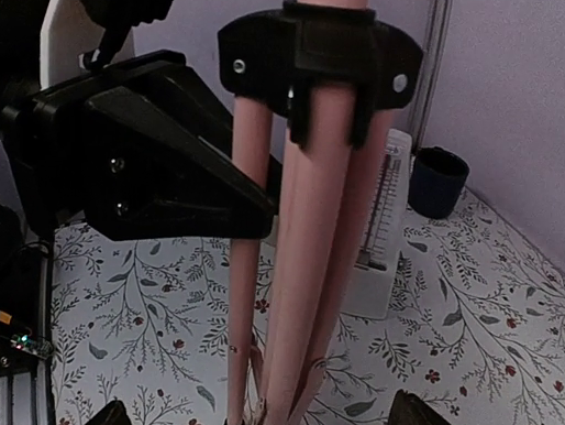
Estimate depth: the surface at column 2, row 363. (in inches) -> I'd estimate 11.7in.
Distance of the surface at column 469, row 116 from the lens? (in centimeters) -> The depth is 64.8cm.
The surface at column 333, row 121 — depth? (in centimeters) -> 8.1cm.
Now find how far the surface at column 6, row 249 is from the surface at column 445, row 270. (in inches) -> approx 21.1in
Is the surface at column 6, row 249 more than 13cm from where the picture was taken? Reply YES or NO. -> YES
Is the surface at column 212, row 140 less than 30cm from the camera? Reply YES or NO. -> YES
